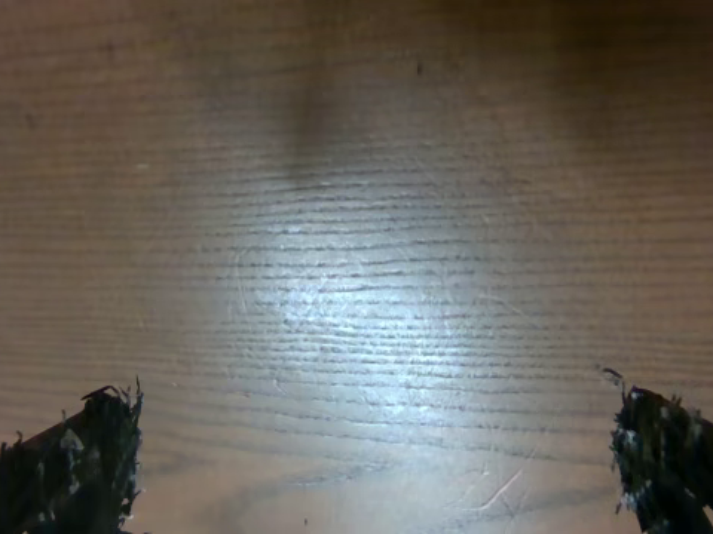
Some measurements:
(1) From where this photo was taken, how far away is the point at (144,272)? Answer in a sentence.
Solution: The point at (144,272) has a depth from the camera of 17.5 cm.
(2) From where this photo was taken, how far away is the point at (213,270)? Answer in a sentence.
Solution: The point at (213,270) has a depth from the camera of 17.1 cm.
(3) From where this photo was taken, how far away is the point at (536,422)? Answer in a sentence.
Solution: The point at (536,422) has a depth from the camera of 18.0 cm.
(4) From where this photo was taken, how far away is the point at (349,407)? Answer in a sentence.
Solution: The point at (349,407) has a depth from the camera of 18.8 cm.
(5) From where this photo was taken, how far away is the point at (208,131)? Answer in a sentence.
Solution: The point at (208,131) has a depth from the camera of 15.1 cm.
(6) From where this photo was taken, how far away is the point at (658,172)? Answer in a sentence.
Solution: The point at (658,172) has a depth from the camera of 13.9 cm.
